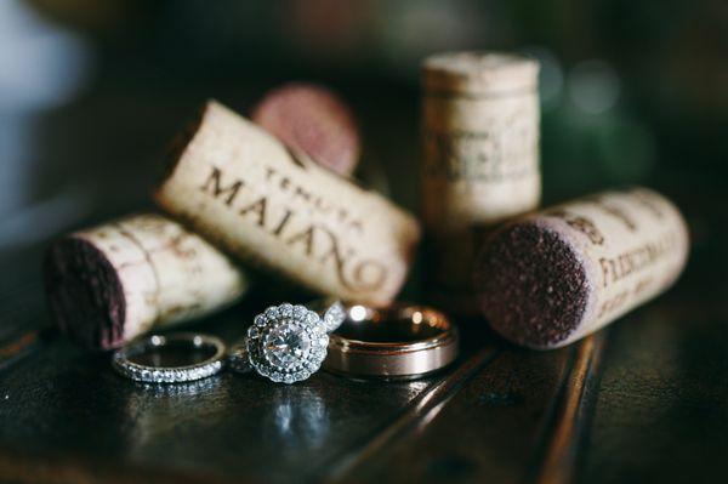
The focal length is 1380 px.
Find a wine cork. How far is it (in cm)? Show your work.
Pixel: (286, 211)
Endpoints: (180, 153), (405, 274)
Size in the image = √((405 − 180)² + (274 − 153)²) = 255 px
Physical size ≈ 4.4 cm
Distance = focal length × physical size ÷ size in the image = 1380 × 4.4 ÷ 255 = 23.8 cm
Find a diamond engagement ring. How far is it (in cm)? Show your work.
Pixel: (286, 342)
Endpoints: (231, 366), (345, 315)
Size in the image = √((345 − 231)² + (366 − 315)²) = 125 px
Physical size ≈ 1.9 cm
Distance = focal length × physical size ÷ size in the image = 1380 × 1.9 ÷ 125 = 21.0 cm
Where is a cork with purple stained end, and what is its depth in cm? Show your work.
Pixel: (579, 266)
Endpoints: (482, 307), (683, 222)
Size in the image = √((683 − 482)² + (307 − 222)²) = 218 px
Physical size ≈ 3.6 cm
Distance = focal length × physical size ÷ size in the image = 1380 × 3.6 ÷ 218 = 22.8 cm
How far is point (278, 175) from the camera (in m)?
0.238
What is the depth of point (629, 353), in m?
0.226
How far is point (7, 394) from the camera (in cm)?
21.1
